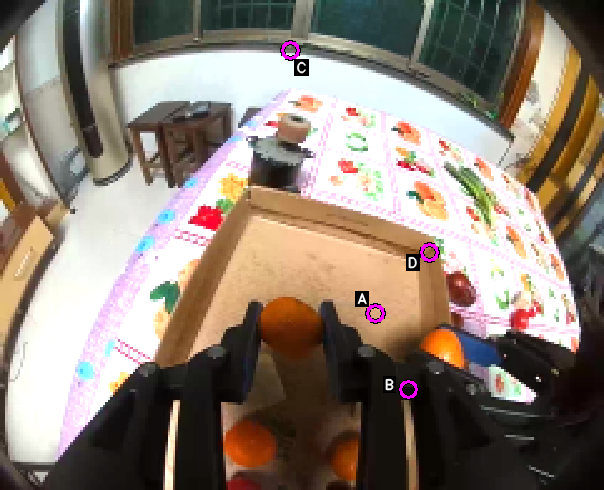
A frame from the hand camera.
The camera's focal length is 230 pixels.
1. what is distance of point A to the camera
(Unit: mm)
192 mm.
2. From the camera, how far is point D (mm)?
218 mm.
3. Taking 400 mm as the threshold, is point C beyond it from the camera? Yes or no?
Yes.
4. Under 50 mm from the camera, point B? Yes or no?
No.
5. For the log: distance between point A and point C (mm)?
1282 mm.
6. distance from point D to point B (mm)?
195 mm.
